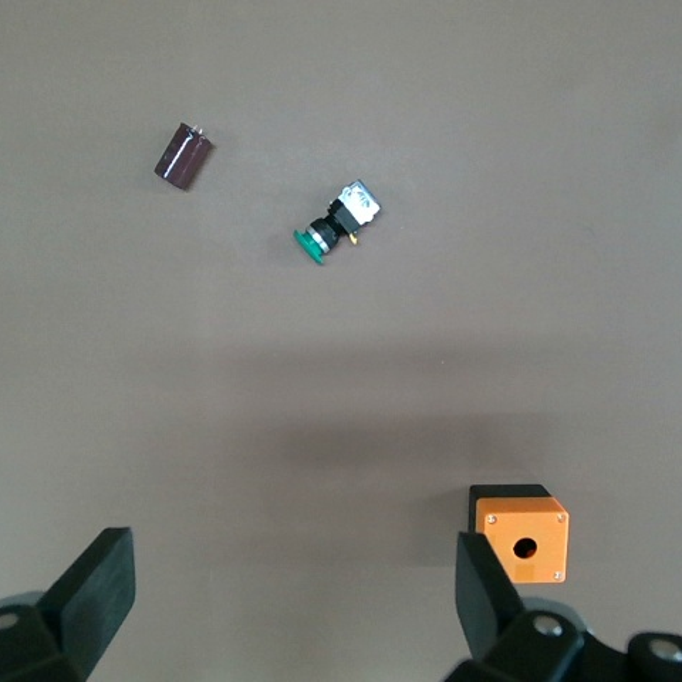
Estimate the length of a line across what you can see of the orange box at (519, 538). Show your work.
Actual size ~ 9.2 cm
Opposite edges: (519, 485), (519, 583)
Size in pixels = 583 - 485 = 98 px
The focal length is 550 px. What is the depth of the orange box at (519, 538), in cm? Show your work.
Distance from the camera = focal length * actual size / size in pixels = 550 * 9.2 / 98 = 51.6 cm
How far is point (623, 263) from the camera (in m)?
0.520
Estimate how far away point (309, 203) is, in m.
0.514
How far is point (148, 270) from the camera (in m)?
0.525
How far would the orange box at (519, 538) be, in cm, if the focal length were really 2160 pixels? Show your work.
Distance from the camera = focal length * actual size / size in pixels = 2160 * 9.2 / 98 = 202.8 cm
